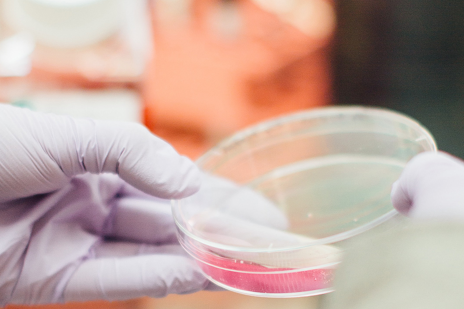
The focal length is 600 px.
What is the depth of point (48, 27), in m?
0.284
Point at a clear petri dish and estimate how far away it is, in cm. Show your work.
Location: (295, 197)
Edges: (195, 257), (416, 121)
Apparent size = sqrt((416 - 195)^2 + (257 - 121)^2) = 259 px
True size: about 9.2 cm
Distance from the camera = focal length * true size / apparent size = 600 * 9.2 / 259 = 21.3 cm
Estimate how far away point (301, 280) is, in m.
0.167
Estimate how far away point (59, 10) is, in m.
0.273
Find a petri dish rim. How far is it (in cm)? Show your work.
Location: (290, 120)
Edges: (175, 224), (417, 122)
Apparent size = sqrt((417 - 175)^2 + (224 - 122)^2) = 263 px
True size: about 9.4 cm
Distance from the camera = focal length * true size / apparent size = 600 * 9.4 / 263 = 21.4 cm
